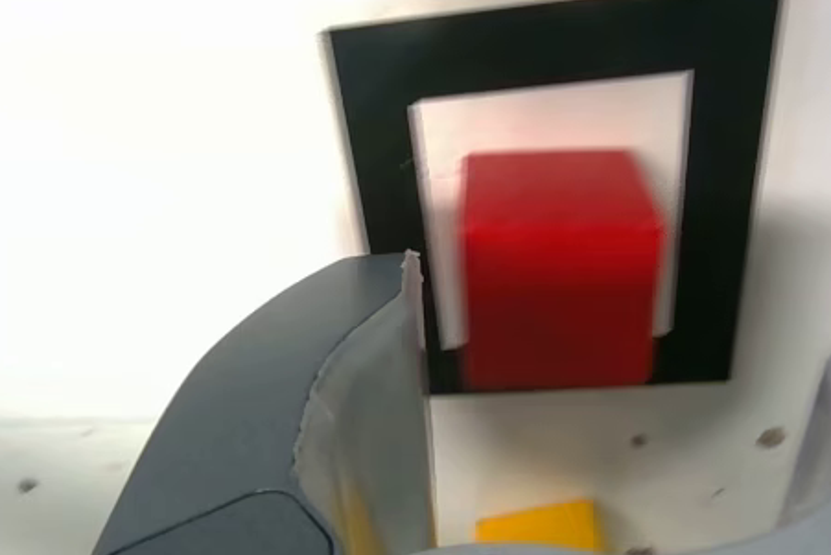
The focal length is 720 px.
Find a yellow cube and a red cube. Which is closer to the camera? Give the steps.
Yellow cube: at (537, 522), depth ≈ 23.8 cm
Red cube: at (555, 264), depth ≈ 14.0 cm
Depths: 14.0 < 23.8
Closer to the camera: red cube
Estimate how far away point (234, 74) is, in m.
0.17
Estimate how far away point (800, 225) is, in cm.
17.5
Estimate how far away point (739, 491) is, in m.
0.23
